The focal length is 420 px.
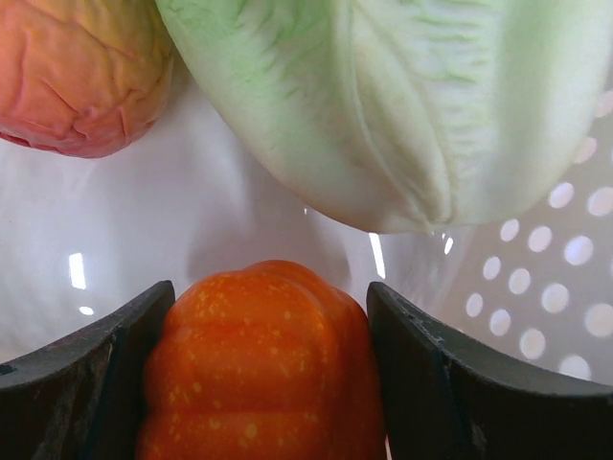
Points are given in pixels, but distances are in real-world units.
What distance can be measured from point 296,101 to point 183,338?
0.06 m

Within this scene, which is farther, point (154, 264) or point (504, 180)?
point (154, 264)

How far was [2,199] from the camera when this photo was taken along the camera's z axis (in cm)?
15.3

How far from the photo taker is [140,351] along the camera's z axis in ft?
0.32

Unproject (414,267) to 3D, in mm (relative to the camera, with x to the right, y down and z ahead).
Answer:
(44, 16, 174)

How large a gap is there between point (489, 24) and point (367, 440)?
9.6cm

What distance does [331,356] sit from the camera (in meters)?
0.10

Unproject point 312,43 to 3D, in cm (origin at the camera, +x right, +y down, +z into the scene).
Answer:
(0.1, -3.7, 8.3)

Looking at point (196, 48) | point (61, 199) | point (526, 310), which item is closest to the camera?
point (196, 48)

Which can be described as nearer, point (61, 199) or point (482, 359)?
point (482, 359)

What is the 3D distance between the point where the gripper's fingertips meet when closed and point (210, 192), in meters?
0.05

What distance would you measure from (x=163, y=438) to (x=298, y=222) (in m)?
0.10

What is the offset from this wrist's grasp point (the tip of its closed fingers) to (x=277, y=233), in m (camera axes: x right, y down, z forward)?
(0.000, -0.020, 0.017)

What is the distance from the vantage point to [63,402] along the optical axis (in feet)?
0.21

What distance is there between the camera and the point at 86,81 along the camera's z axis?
102 millimetres

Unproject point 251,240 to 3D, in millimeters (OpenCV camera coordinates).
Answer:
(-22, 4, 165)

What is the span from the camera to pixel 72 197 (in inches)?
6.12

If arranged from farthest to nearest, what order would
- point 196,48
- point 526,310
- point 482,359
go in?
1. point 526,310
2. point 196,48
3. point 482,359

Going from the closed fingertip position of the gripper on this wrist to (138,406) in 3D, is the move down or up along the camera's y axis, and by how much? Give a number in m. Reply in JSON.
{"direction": "down", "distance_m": 0.021}

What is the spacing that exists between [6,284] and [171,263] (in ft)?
0.22

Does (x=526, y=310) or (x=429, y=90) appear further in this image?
(x=526, y=310)

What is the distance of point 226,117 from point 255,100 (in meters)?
0.01

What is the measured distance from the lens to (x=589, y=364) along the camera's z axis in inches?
4.15

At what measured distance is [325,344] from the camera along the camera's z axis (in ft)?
0.31

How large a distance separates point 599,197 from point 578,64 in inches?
1.86

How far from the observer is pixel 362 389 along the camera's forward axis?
0.358 ft

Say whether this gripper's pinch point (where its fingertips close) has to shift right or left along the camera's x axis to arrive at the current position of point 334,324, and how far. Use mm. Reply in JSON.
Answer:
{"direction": "right", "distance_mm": 19}
